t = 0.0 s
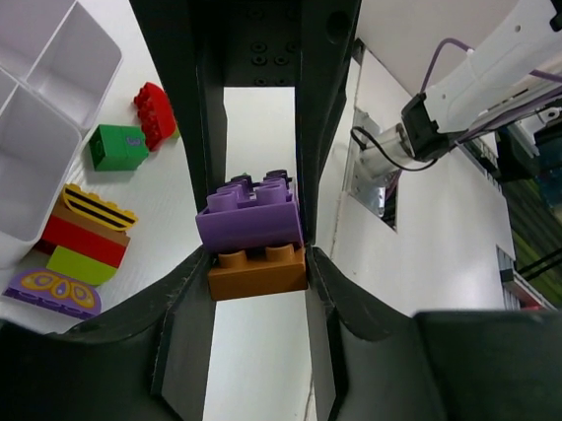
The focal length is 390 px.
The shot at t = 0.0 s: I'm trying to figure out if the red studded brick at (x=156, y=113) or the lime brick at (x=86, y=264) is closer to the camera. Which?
Between the lime brick at (x=86, y=264) and the red studded brick at (x=156, y=113), the nearer to the camera turns out to be the lime brick.
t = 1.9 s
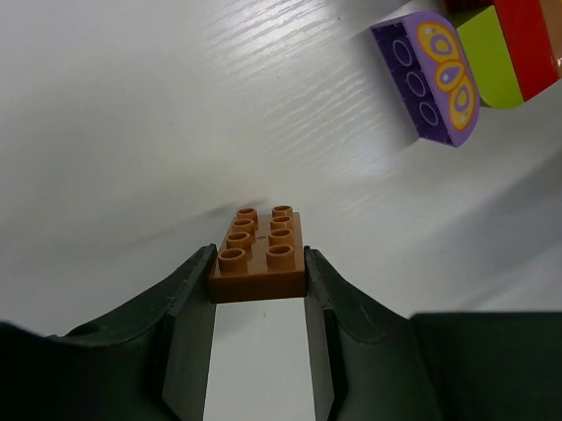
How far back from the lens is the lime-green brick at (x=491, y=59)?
The range from the camera to the lime-green brick at (x=491, y=59) is 0.166m.
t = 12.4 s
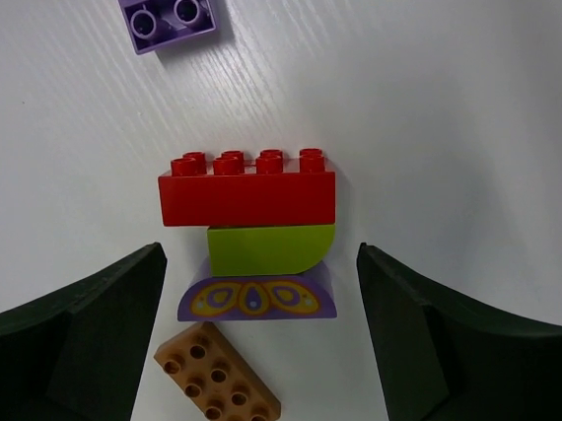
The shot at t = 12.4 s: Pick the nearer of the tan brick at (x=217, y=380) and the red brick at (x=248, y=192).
Looking at the tan brick at (x=217, y=380) and the red brick at (x=248, y=192), what sits nearer the lens is the red brick.
